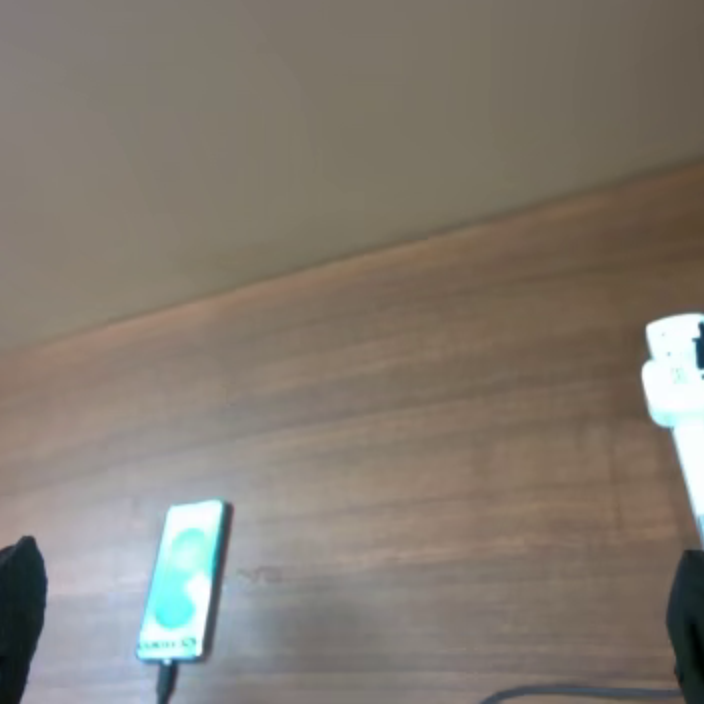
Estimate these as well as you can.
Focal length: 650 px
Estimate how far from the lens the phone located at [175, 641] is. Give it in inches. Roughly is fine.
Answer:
Around 22in
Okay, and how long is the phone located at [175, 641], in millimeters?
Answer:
Around 142mm
